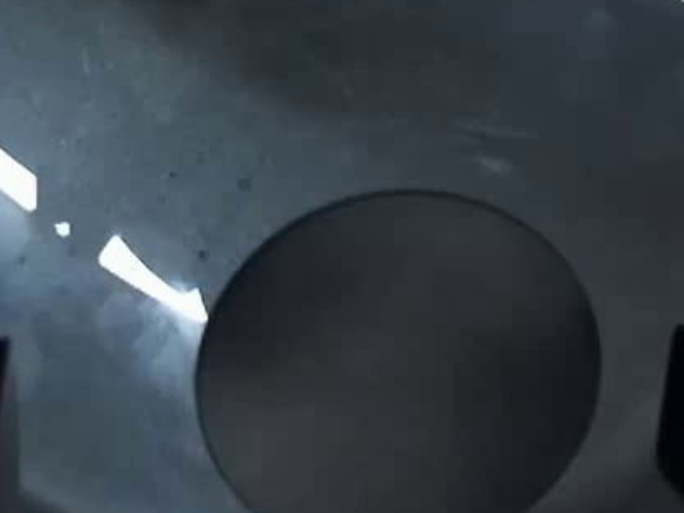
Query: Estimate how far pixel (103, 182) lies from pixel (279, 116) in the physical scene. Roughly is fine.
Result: 4 cm
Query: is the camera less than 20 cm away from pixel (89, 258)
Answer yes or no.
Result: No
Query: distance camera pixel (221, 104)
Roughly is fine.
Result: 28 cm
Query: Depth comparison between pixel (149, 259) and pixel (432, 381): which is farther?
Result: Pixel (149, 259)
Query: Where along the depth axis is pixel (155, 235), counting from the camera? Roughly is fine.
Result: 29 cm
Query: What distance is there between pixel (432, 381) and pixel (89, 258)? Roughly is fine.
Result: 13 cm
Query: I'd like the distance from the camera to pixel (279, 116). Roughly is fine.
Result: 28 cm
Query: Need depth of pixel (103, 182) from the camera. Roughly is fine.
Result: 28 cm
